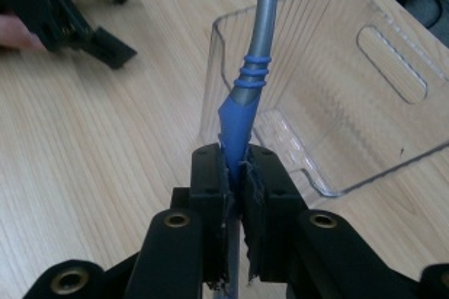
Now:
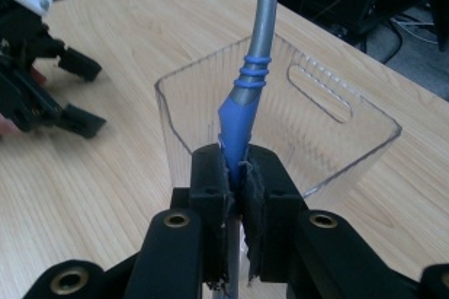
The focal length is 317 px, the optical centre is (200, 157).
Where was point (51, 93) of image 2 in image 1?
[80, 11]
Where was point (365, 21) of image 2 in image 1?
out of view
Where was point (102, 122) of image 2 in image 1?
[132, 54]
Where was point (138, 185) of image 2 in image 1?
[164, 128]
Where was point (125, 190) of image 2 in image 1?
[150, 132]
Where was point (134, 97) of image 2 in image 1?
[167, 31]
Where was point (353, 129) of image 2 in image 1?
[421, 113]
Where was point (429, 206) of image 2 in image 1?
out of view
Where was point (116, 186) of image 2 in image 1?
[141, 126]
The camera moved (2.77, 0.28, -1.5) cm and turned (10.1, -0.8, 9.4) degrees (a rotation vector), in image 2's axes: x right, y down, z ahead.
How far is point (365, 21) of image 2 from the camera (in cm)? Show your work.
In image 1: out of view, so can't triangulate
Depth ≈ 138.3 cm
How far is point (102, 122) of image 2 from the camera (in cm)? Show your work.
In image 1: (132, 54)
Lens distortion: small
With the camera's turn undone = (132, 54) rotated by (-10.1, 0.8, -9.4) degrees = (128, 124)
Parallax in x = 128 − 102 = 26 px
Pixels from centre = 128 − 200 = -72 px
Depth = (focal length × move right − pixels from centre × move ahead) ÷ parallax = (317 × 2.77 − (-72) × (-1.5)) ÷ 26 = (878.09 − 108) ÷ 26 = 770.09 ÷ 26 = 29.6 cm
